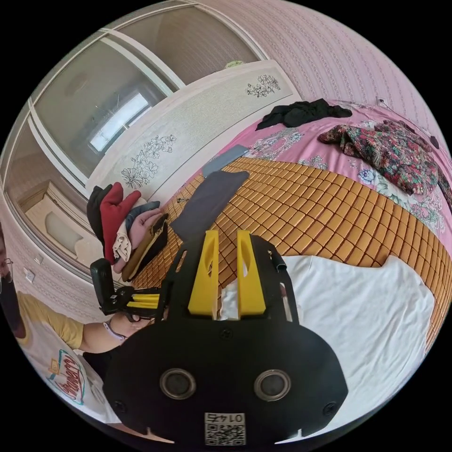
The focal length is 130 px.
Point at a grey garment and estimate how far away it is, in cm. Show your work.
Location: (214, 193)
Opposite edges: (180, 238), (230, 172)
Size in pixels = √((230 − 180)² + (238 − 172)²) = 83 px
Actual size ≈ 27.7 cm
Distance from the camera = focal length × actual size / size in pixels = 130 × 27.7 / 83 = 43.4 cm
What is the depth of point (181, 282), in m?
0.071
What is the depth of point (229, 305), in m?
0.214
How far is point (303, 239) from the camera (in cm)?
20.9
